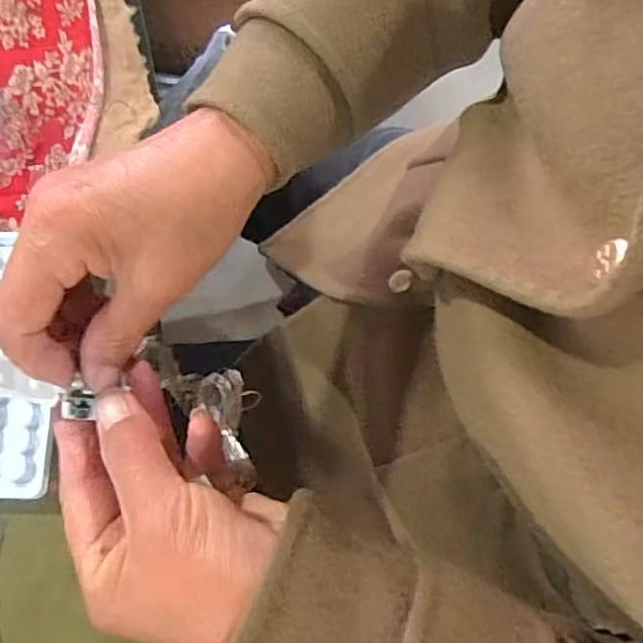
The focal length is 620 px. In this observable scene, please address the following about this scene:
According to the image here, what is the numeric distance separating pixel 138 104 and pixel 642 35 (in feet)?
0.848

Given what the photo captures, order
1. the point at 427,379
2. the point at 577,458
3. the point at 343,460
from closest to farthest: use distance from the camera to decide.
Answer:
the point at 577,458 → the point at 427,379 → the point at 343,460

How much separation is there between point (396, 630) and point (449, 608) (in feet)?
0.068

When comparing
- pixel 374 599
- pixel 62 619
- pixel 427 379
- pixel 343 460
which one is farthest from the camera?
pixel 343 460

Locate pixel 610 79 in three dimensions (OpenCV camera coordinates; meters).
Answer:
(0.086, -0.073, 0.184)

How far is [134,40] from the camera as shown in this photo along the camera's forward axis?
13.74 inches

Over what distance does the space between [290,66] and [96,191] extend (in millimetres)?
93

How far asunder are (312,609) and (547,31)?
0.210m

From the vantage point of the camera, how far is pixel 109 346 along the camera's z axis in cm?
24.6

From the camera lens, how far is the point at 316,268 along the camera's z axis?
1.445 ft

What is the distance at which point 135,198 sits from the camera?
220mm

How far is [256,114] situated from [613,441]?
6.51 inches

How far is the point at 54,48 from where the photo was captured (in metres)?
0.342

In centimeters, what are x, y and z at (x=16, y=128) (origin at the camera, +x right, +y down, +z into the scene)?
(-17.5, -11.0, 32.8)

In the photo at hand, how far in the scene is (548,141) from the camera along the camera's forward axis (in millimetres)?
214

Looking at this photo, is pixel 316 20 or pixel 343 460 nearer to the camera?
pixel 316 20

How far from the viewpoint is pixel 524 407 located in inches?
8.40

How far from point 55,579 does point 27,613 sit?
0.056 ft

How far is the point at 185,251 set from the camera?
23.1cm

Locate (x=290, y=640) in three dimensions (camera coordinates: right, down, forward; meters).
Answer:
(-0.011, 0.100, 0.212)

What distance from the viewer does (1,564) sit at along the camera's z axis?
0.290 meters

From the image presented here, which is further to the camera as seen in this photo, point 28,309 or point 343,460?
point 343,460
